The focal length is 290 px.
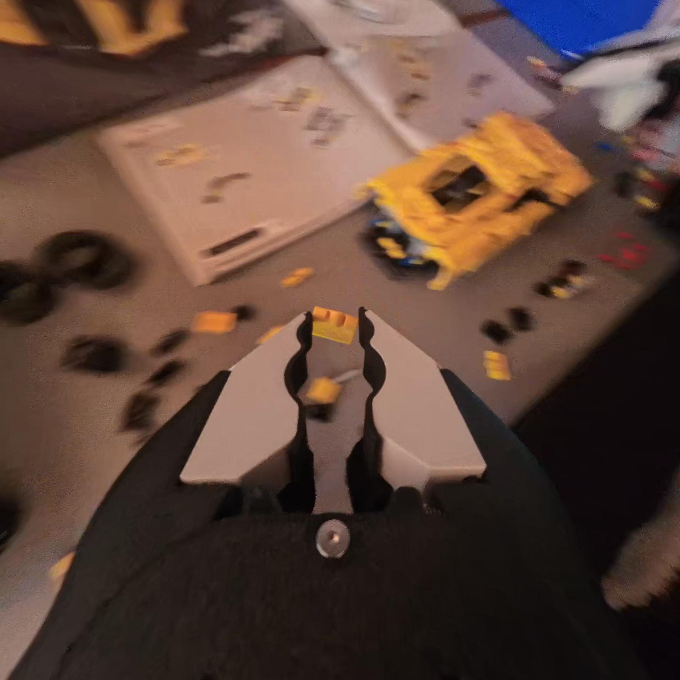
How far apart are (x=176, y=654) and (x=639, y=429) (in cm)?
33.2

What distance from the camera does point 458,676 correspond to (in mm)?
37

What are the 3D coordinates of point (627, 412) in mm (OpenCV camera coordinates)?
(240, 60, 238)

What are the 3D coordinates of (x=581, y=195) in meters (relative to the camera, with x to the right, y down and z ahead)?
(0.298, -0.179, 0.353)

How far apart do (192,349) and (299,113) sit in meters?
0.277

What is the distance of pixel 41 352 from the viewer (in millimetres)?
209

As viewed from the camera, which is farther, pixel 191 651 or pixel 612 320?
pixel 612 320

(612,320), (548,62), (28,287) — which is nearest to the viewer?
(28,287)

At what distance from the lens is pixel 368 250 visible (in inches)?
11.06

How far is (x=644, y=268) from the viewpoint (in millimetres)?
328

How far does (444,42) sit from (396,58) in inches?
4.83

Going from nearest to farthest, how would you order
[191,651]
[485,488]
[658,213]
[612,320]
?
1. [191,651]
2. [485,488]
3. [612,320]
4. [658,213]

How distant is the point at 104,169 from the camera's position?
0.870ft

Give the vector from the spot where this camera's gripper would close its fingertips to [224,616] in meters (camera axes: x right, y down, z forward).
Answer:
(-0.017, 0.054, -0.111)

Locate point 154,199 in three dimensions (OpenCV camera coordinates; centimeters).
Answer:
(-16.8, -12.7, 25.8)

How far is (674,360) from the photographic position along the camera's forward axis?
0.263 meters

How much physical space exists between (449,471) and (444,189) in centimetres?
25.4

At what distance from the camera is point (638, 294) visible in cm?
31.4

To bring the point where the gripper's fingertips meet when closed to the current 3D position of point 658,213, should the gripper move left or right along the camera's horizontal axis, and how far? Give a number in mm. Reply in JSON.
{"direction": "right", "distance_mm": 402}

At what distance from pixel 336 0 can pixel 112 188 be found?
1.373 feet

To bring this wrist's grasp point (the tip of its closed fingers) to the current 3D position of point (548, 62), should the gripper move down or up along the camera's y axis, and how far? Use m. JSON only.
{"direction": "up", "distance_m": 0.413}

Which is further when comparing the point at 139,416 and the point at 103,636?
the point at 139,416

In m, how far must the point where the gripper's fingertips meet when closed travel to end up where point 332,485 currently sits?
0.135

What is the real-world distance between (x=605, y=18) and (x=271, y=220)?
55.3 centimetres

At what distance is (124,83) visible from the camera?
0.272 meters

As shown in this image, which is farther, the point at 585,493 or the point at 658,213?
the point at 658,213

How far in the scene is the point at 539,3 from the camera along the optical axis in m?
0.437
